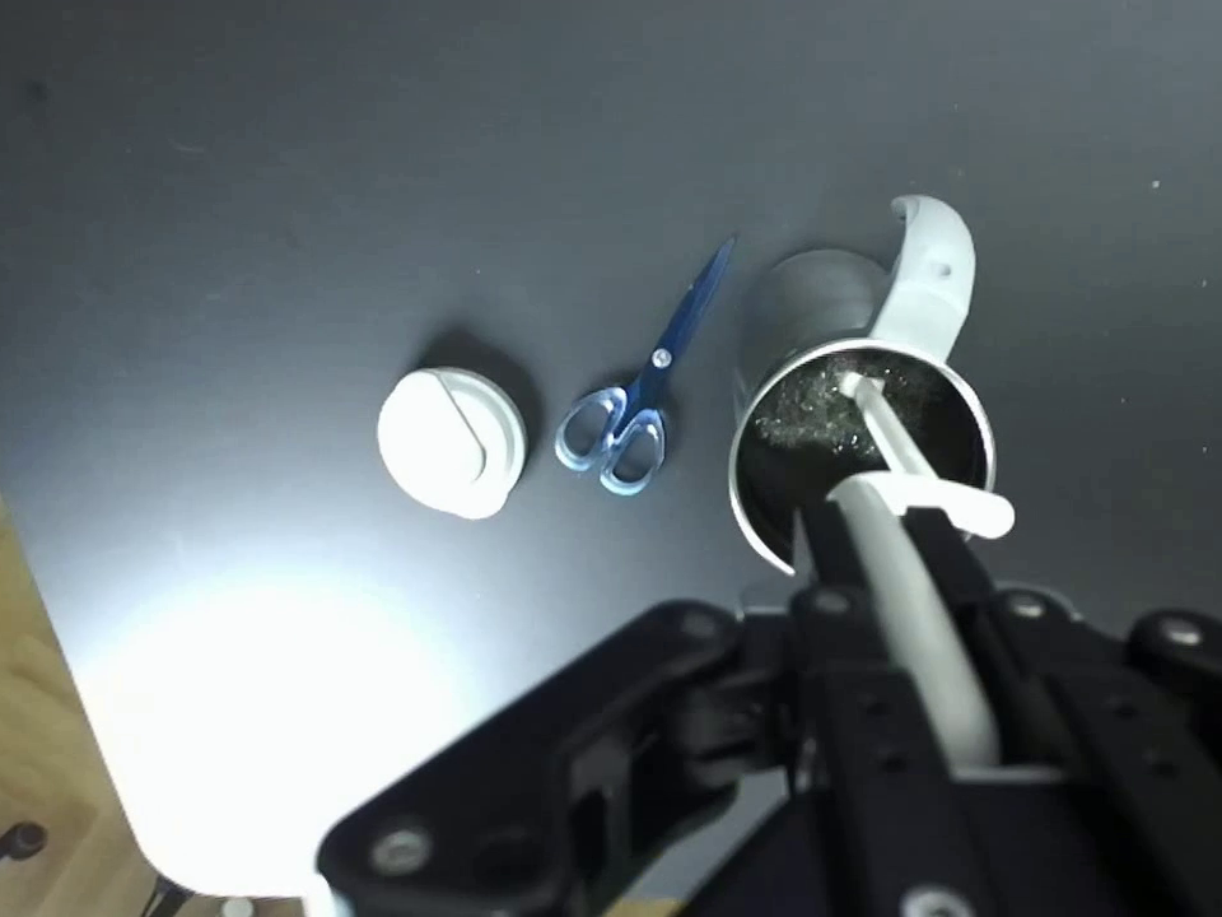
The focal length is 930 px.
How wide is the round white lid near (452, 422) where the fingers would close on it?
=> 9 centimetres.
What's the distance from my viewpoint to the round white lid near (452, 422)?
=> 54 centimetres.
